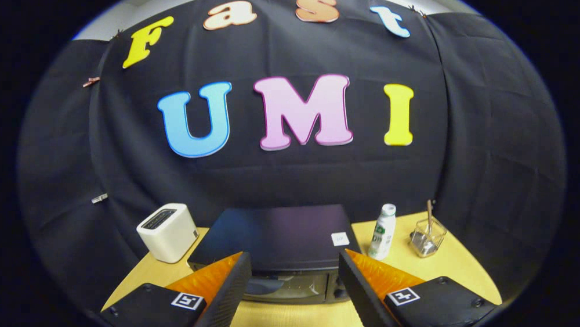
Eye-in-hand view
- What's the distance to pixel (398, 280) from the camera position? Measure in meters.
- 0.077 m, roughly.
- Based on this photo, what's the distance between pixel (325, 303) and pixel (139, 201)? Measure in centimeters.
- Around 101.0 cm.
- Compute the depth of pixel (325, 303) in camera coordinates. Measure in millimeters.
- 305 mm, roughly.
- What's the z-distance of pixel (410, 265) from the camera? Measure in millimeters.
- Approximately 367 mm.
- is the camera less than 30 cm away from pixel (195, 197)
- No
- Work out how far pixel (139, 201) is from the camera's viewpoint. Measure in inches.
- I'd say 30.1 in.
